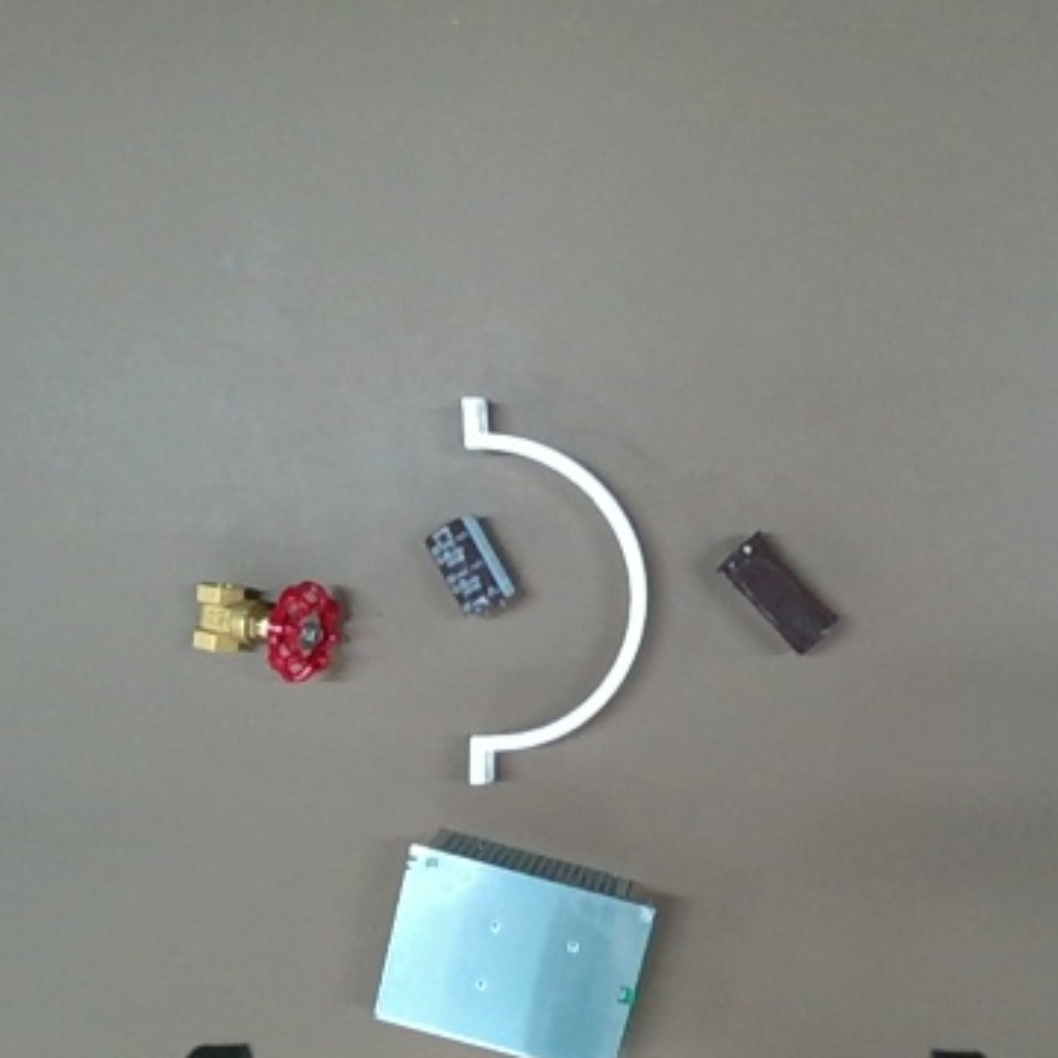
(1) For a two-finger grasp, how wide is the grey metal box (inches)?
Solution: approx. 5.1 in
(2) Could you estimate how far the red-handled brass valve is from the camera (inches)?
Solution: approx. 23.1 in
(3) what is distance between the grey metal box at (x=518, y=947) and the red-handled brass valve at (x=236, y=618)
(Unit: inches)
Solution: approx. 8.8 in
